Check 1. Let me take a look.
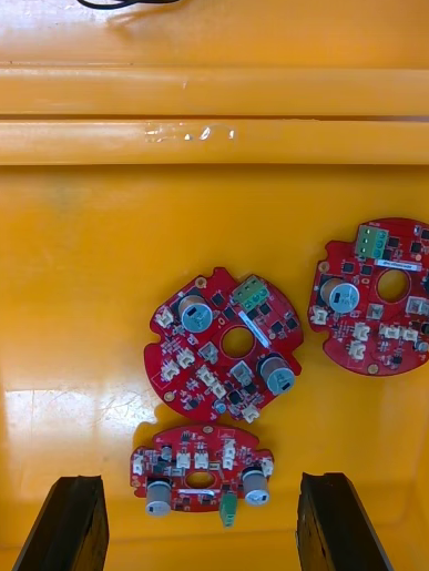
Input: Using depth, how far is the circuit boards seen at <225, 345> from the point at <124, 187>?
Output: 10.4 cm
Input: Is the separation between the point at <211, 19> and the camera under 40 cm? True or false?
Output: True
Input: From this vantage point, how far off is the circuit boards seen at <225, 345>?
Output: 25.3 cm
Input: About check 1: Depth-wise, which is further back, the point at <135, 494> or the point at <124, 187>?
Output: The point at <135, 494>
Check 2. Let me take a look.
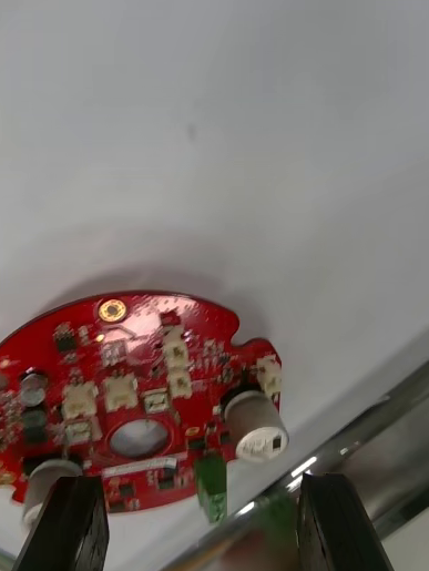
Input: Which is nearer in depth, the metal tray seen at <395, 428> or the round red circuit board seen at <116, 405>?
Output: The round red circuit board
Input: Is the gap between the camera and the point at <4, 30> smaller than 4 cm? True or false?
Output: False
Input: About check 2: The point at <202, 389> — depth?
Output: 12.9 cm
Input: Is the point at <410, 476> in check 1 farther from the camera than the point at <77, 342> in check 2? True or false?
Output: True
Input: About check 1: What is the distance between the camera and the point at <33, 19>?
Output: 18.8 cm
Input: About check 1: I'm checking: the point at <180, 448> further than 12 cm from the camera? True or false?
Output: True
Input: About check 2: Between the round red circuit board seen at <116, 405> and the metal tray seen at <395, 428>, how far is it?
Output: 9.7 cm
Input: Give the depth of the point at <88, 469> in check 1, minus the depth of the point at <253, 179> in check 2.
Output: 16.3 cm
